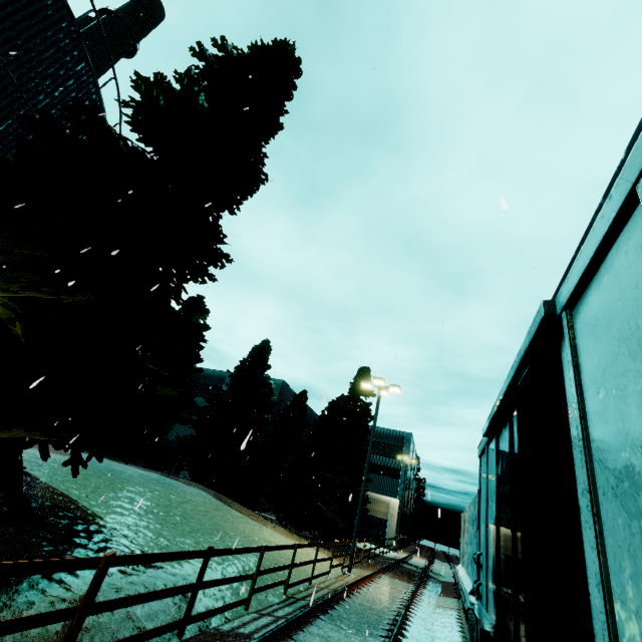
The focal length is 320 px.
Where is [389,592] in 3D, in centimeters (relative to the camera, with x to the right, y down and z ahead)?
(305, 1205, 1426)

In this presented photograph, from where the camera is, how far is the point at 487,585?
5.90 m

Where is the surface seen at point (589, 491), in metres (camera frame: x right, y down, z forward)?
(1.79, 1.14, 2.15)

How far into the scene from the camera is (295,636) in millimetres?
6941

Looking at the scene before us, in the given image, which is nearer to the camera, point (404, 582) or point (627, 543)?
point (627, 543)

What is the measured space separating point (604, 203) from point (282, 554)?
1602 cm

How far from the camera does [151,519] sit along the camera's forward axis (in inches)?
416

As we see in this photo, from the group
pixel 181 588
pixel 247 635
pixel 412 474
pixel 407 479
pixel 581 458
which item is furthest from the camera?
pixel 412 474

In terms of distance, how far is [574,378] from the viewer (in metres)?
2.53

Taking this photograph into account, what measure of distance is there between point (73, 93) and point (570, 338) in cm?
1563

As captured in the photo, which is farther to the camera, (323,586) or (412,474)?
(412,474)

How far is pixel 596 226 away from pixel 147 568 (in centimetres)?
959

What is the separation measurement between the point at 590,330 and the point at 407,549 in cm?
5633

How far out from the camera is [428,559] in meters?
38.2

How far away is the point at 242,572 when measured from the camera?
31.6 ft

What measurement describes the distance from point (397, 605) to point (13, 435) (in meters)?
14.1

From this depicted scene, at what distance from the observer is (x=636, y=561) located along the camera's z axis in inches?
66.1

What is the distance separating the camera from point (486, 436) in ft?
22.0

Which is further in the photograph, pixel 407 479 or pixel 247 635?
pixel 407 479

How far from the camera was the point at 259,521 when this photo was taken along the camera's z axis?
19.9 metres

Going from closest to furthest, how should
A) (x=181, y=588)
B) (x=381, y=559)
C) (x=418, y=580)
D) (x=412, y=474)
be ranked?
(x=181, y=588), (x=418, y=580), (x=381, y=559), (x=412, y=474)

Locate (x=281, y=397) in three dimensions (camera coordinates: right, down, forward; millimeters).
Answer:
(-5385, 10429, 43625)

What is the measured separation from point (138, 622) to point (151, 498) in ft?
29.3
